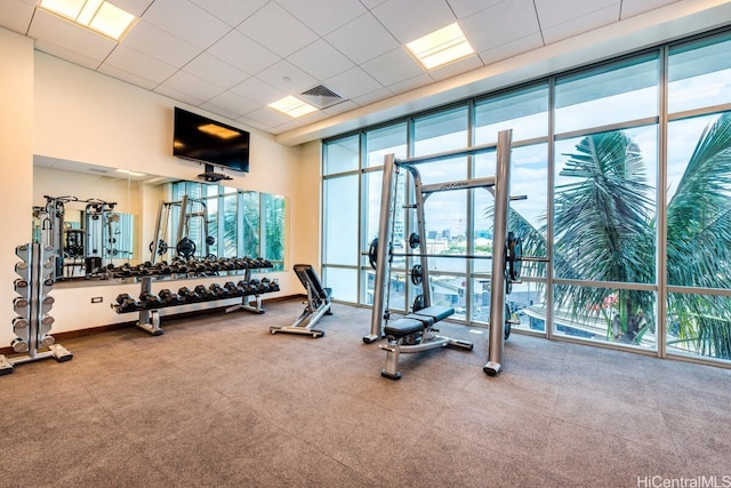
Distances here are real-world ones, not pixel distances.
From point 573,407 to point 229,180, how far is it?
5.93m

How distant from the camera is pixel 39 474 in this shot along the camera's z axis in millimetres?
1640

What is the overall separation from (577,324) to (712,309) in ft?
4.08

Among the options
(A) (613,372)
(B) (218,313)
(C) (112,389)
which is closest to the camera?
(C) (112,389)

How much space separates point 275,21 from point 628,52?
160 inches

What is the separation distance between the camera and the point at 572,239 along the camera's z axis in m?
4.11

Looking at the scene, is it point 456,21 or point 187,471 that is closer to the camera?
point 187,471

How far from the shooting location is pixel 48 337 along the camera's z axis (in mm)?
3275

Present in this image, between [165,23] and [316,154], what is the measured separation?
3696 mm

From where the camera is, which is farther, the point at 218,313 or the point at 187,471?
the point at 218,313

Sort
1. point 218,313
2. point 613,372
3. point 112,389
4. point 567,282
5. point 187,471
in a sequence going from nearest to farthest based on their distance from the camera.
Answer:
point 187,471
point 112,389
point 613,372
point 567,282
point 218,313

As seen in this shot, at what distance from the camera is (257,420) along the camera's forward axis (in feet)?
7.16

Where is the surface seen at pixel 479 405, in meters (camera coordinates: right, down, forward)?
(0.89, 1.25, 2.43)

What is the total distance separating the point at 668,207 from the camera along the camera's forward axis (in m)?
3.55

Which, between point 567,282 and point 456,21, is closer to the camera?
point 456,21

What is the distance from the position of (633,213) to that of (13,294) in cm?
720

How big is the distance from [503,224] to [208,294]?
4.29 meters

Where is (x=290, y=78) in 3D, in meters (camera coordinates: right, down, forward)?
(-1.06, -2.35, 4.42)

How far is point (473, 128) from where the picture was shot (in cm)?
485

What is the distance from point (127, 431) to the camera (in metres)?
2.02

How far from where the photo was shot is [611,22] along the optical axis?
10.8ft

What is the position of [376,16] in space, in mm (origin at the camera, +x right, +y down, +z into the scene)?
(112, -2342, 3213)

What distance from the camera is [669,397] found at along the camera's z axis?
2.58m
